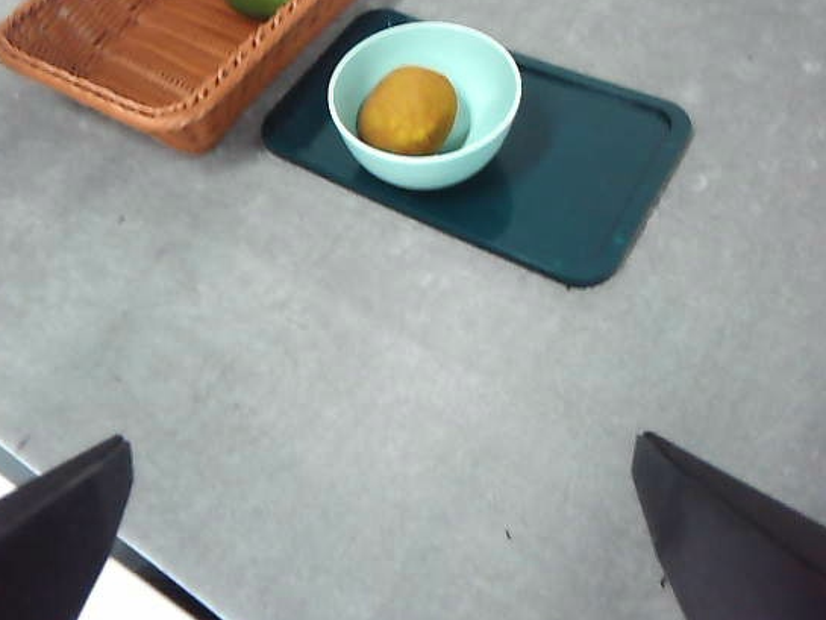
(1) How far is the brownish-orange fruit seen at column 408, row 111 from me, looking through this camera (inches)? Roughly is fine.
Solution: Around 17 in.
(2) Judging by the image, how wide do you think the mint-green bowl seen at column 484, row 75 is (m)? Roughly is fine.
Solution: 0.12 m
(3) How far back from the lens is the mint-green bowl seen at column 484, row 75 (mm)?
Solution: 453 mm, roughly.
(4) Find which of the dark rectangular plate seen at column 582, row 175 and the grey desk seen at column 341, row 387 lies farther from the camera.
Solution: The dark rectangular plate is further away.
